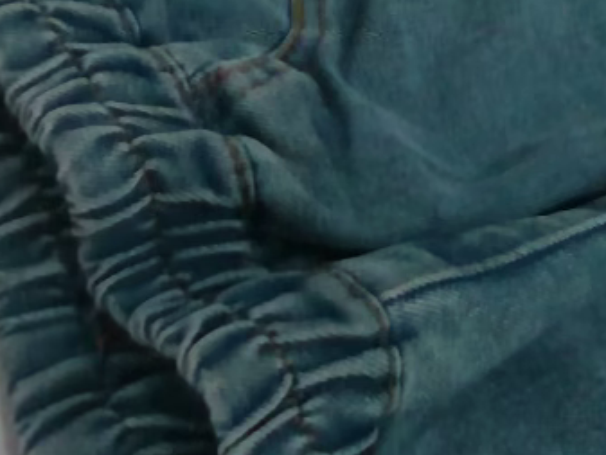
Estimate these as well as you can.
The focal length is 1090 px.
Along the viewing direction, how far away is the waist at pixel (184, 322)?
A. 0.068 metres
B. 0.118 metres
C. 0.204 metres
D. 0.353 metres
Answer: C.
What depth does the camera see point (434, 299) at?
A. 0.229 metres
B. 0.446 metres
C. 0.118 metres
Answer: A.
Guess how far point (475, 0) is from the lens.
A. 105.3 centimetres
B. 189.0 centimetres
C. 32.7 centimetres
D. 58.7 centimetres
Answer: C.
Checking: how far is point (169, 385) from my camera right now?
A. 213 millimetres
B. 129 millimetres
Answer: A.
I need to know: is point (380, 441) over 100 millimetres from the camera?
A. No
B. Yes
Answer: B.
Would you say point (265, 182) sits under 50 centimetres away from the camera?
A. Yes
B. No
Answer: A.
